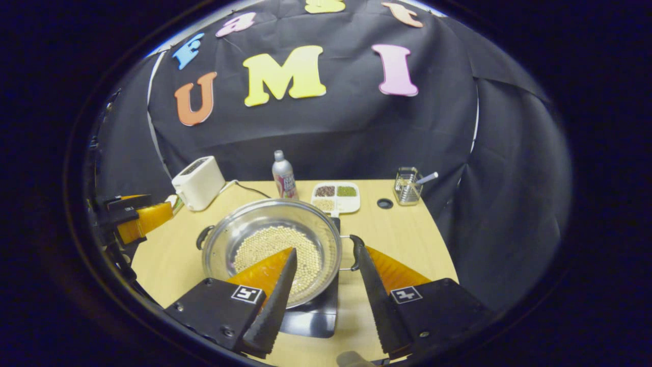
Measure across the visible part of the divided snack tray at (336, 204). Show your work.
Physical size ≈ 15.3 cm
Edges: (310, 199), (359, 199)
Apparent size = 359 - 310 = 49 px
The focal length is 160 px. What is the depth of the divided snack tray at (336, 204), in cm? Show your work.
Distance from the camera = focal length * physical size / apparent size = 160 * 15.3 / 49 = 50.0 cm
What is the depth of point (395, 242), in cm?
36.1
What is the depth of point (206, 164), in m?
0.52
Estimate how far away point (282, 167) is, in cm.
43.9
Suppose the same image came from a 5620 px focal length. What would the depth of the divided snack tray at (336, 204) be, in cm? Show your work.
Distance from the camera = focal length * physical size / apparent size = 5620 * 15.3 / 49 = 1754.8 cm
